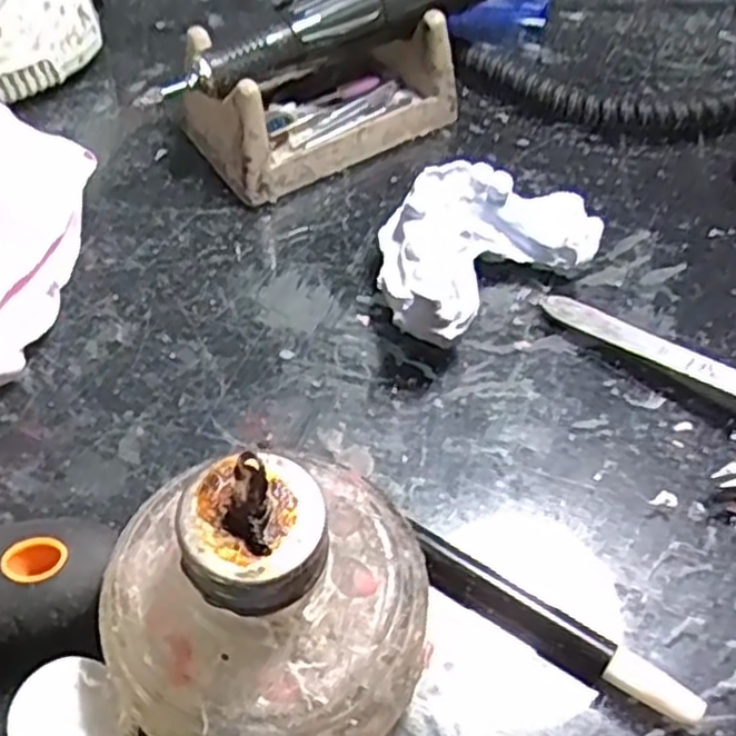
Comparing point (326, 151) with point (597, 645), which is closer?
point (597, 645)

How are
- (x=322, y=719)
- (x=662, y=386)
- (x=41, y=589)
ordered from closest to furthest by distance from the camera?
(x=322, y=719), (x=41, y=589), (x=662, y=386)

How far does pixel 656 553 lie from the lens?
23.3 cm

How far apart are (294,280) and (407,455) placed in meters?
0.084

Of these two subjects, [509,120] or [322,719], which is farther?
[509,120]

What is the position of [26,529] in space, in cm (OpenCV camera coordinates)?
(-8.9, 4.2, 20.4)

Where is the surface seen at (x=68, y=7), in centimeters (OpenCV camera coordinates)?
(-12.5, -14.9, 34.5)

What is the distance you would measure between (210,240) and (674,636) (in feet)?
0.675

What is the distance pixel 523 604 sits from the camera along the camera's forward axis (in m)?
0.213

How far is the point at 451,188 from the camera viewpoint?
28.5 centimetres

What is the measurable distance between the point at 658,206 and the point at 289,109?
14.6cm

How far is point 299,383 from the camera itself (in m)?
0.268

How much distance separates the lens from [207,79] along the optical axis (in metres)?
0.298

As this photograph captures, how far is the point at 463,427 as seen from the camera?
0.260 metres

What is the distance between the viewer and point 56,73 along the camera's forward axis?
349 mm

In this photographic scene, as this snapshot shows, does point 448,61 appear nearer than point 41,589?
No

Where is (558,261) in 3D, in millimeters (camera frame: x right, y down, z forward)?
(64, -35, 283)

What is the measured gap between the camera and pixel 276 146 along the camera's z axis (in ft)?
1.074

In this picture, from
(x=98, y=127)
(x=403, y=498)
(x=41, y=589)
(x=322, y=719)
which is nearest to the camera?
(x=322, y=719)

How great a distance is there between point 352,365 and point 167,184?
0.386ft

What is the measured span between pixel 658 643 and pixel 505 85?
237 millimetres

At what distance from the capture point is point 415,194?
10.93 inches

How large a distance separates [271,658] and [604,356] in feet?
0.525
